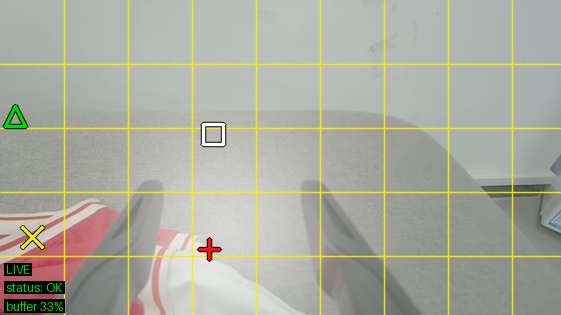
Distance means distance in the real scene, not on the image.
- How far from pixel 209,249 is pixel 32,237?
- 4.7 inches
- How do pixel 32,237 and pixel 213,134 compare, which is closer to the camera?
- pixel 32,237
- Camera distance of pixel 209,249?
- 9.5 inches
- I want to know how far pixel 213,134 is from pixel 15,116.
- 9.5 inches
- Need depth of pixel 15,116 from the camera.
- 14.7 inches
